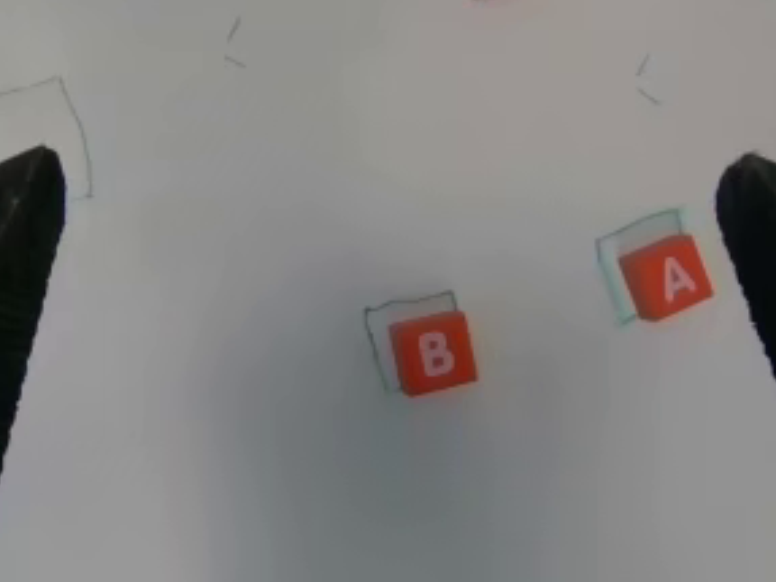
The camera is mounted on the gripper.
Q: In the real world, how wide is the orange-red block located at (431,339)?
A: 33 mm.
